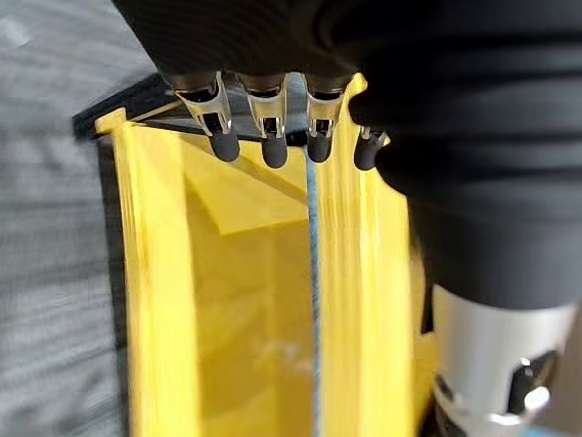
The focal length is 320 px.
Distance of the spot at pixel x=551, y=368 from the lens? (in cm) 6.8 centimeters.
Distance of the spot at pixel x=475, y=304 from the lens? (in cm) 6.5 centimeters.
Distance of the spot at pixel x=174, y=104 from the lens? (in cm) 40.5 centimeters.
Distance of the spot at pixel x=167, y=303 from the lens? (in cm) 50.7 centimeters.
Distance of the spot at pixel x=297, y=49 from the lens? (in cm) 7.7 centimeters.
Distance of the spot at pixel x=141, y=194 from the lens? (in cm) 48.3 centimeters.
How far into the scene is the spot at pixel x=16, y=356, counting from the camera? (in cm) 49.7 centimeters.
